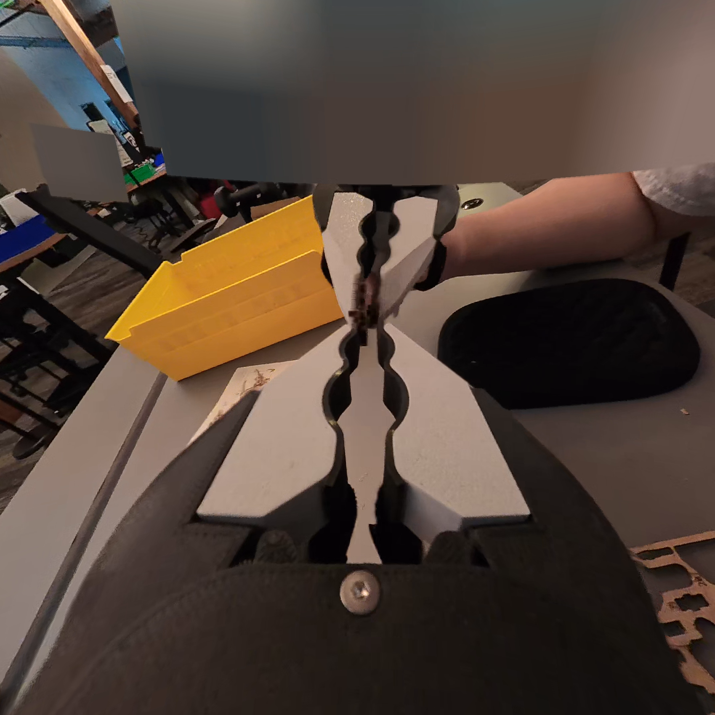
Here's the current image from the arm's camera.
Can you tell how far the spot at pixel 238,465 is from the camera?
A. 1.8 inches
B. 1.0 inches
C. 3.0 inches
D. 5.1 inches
C

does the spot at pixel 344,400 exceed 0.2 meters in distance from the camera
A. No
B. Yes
A

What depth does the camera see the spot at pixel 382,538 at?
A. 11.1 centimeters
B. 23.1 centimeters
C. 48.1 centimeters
B

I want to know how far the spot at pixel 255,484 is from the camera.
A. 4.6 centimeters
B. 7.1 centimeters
B

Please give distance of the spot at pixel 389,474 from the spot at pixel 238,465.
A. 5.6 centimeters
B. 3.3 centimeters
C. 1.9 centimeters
B

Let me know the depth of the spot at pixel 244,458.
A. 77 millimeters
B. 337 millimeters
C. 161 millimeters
A

